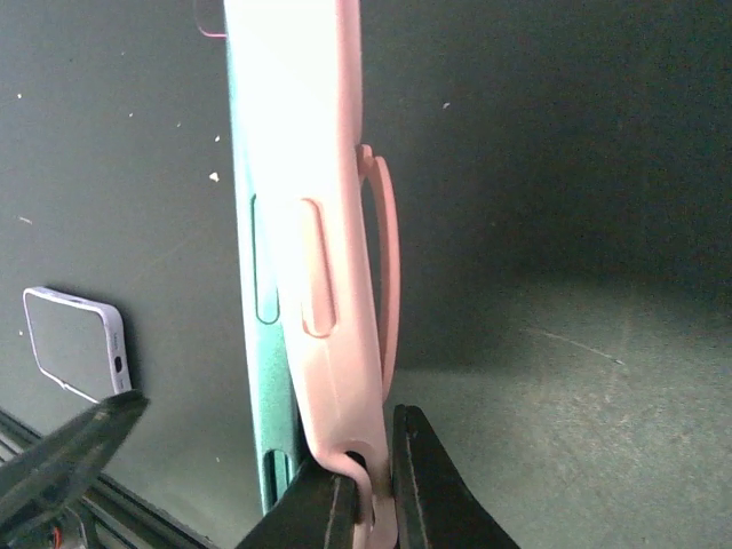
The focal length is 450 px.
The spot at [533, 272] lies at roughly 13 cm from the camera.
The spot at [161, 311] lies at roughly 27 cm from the camera.
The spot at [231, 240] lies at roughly 21 cm from the camera.
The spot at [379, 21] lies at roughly 15 cm from the camera.
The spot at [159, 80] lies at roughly 23 cm from the camera.
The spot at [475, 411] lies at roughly 15 cm from the camera.
